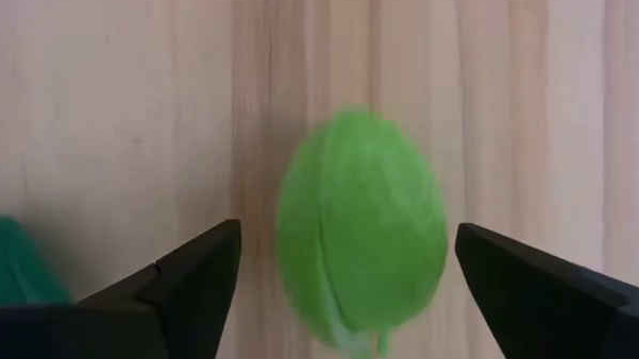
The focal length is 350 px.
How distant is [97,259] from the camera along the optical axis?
116mm

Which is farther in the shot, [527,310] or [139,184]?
[139,184]

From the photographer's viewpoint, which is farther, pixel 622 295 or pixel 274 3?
pixel 274 3

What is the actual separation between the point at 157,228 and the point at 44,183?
0.132ft

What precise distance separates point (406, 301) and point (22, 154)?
5.19 inches

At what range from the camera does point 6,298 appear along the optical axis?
92 mm

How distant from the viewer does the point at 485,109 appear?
0.13 metres

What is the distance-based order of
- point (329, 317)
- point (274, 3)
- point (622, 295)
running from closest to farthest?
1. point (622, 295)
2. point (329, 317)
3. point (274, 3)

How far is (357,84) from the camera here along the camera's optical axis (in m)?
0.12

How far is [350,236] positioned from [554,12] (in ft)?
0.38

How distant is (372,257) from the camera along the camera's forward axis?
97mm

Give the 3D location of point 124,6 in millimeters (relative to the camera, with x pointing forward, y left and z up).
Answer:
(112, 65, 58)

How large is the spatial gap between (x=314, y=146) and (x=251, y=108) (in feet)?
0.10

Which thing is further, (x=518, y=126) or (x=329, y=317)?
(x=518, y=126)

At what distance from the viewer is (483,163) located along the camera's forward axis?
0.422 feet

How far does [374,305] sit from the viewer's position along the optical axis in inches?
3.89

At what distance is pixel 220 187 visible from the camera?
119 millimetres

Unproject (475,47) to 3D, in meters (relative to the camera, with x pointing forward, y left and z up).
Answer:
(0.126, -0.057, 0.048)

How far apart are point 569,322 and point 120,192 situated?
0.421 ft

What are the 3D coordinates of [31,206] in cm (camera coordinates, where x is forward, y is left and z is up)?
(11.2, 9.7, -0.9)

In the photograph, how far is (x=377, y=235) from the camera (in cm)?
9.7

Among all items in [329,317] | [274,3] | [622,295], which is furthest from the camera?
[274,3]

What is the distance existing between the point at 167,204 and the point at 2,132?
0.190 feet
